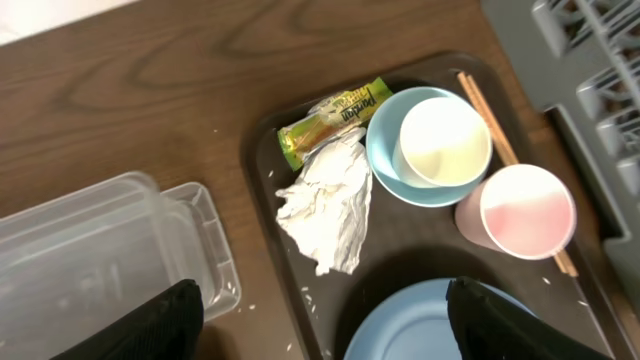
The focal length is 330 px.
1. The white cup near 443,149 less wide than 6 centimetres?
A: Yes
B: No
B
